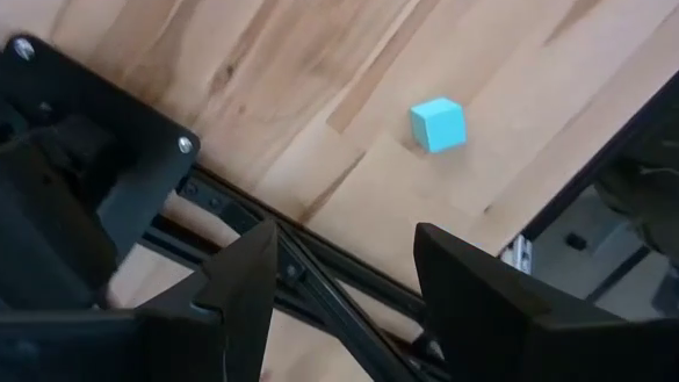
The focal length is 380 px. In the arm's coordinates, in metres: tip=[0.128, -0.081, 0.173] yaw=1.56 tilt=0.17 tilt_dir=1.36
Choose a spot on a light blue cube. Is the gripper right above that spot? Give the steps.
Light blue cube: at (436, 115)
Going straight down, the gripper lands at: (293, 108)
Gap right in the picture: about 0.102 m
Gap up in the picture: about -0.003 m
Picture right, in the arm's axes = (cos(yaw), sin(yaw)) = (cos(1.56), sin(1.56)) = (0.011, 1.000)
Picture up, in the arm's axes = (-sin(yaw), cos(yaw)) = (-1.000, 0.011)
Move = gap right * picture right + gap up * picture up = 0.102 * (0.011, 1.000) + (-0.003) * (-1.000, 0.011) = (0.004, 0.102) m
Target = tip + move = (0.128, -0.081) + (0.004, 0.102) = (0.132, 0.021) m
Distance to move = sqrt(0.004^2 + 0.102^2) = 0.102 m
Lined up (within 0.02 m)? 0.102 >= 0.02, so no
